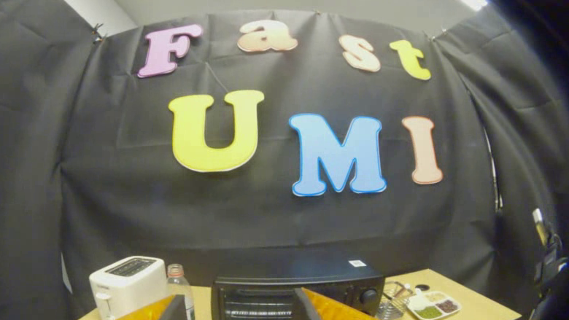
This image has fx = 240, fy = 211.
### How far does the surface at column 289, row 239 sit from the surface at column 333, row 46, in millimetres?
Just about 942 mm.

### How far does the surface at column 83, row 259 sit from the surface at column 249, row 248, in millimetres?
Just about 729 mm.

### How far does the surface at column 122, row 267 sit from the surface at column 125, row 31, in millimetres?
Just about 1345 mm.

